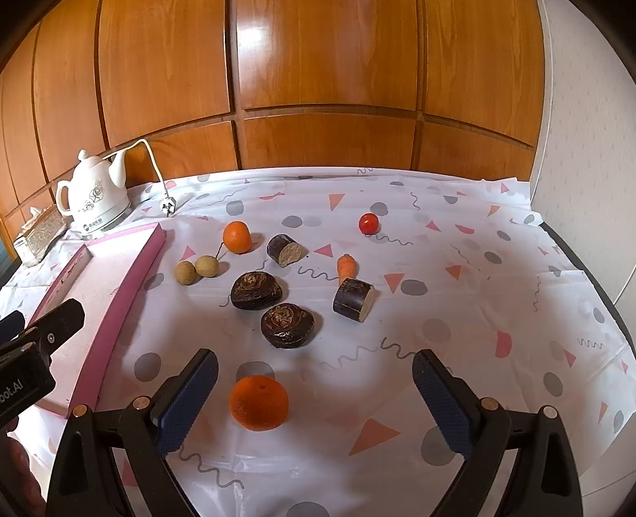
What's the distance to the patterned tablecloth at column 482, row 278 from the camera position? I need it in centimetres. 27.1 centimetres
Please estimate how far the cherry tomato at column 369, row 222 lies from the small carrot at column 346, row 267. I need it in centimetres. 10.2 centimetres
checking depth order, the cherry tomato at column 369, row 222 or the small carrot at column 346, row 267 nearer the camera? the small carrot
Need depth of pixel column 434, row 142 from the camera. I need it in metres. 0.478 metres
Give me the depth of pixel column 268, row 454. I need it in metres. 0.124 metres
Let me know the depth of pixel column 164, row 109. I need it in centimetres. 41.4 centimetres
